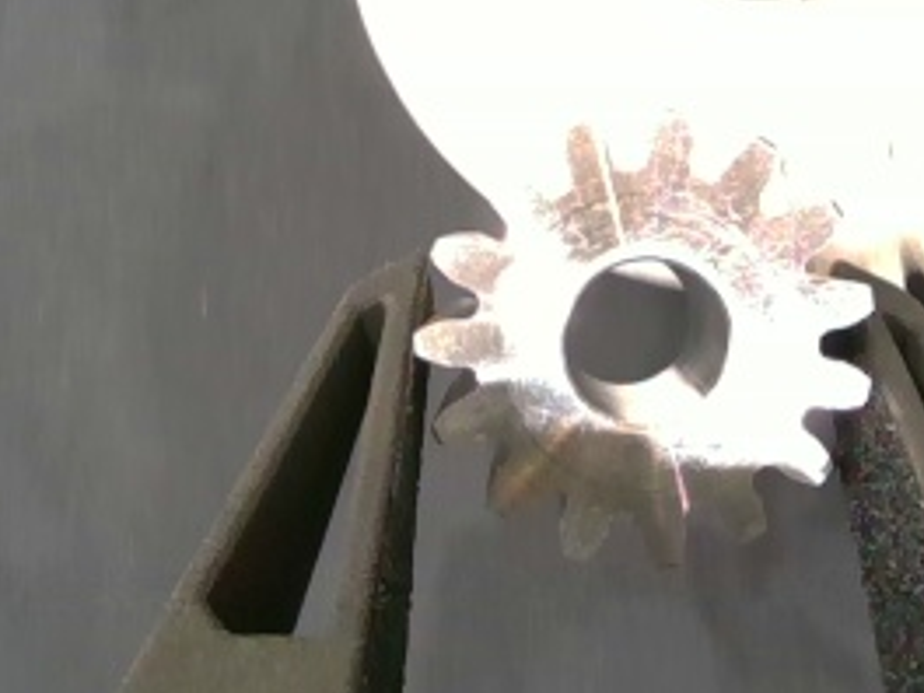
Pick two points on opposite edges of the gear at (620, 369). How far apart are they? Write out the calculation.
Physical size ≈ 3.9 cm
Opposite edges: (490, 478), (815, 206)
Size in the image = √((815 - 490)² + (478 - 206)²) = 424 px
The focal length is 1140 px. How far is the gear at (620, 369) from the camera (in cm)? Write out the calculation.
Depth = focal length · physical size / size in the image = 1140 · 3.9 / 424 = 10.5 cm
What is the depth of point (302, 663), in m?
0.07
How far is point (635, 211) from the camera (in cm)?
10.3
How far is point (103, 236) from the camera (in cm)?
20.8
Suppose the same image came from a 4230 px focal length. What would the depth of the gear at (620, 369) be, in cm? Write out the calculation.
Depth = focal length · physical size / size in the image = 4230 · 3.9 / 424 = 38.9 cm
